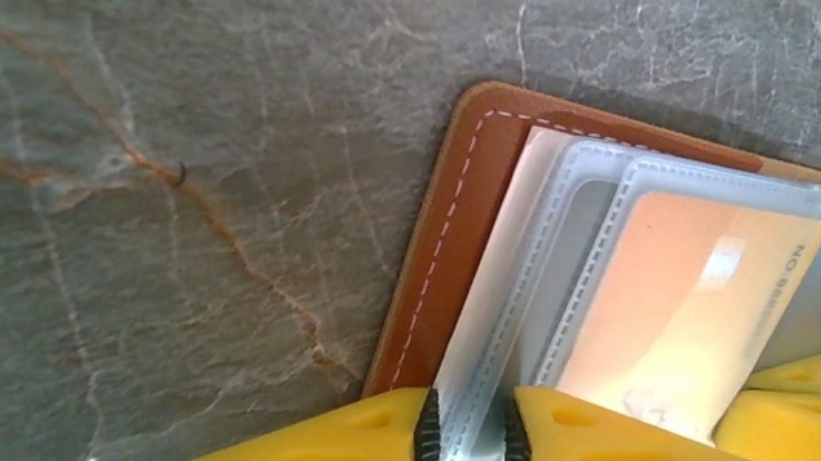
The straight-line distance between the gripper tips and the pale orange credit card is 2 inches.
